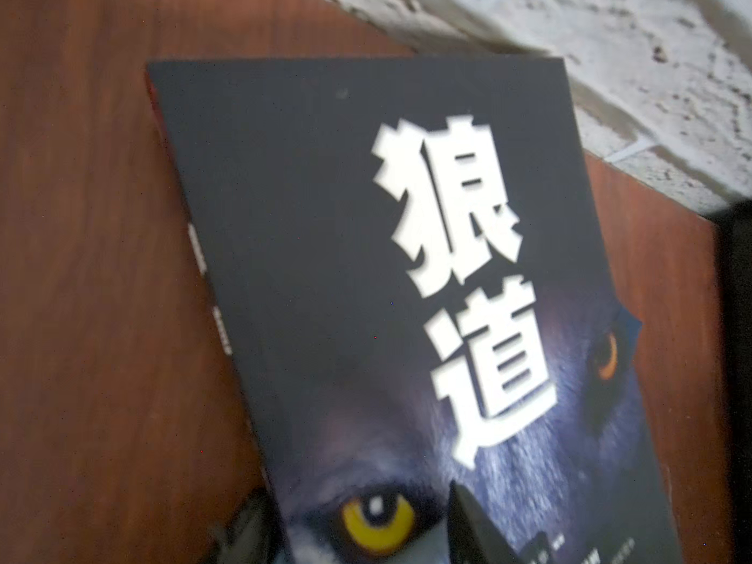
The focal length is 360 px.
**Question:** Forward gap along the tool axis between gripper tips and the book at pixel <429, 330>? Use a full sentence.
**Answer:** The gripper's remaining advance to be level with the book at pixel <429, 330> is 0.022 m.

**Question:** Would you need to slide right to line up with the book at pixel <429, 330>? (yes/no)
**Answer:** yes

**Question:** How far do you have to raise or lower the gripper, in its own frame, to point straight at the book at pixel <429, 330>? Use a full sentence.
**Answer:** The up/down offset of the book at pixel <429, 330> from the tool axis, in the end effector's frame, is 0.034 m up.

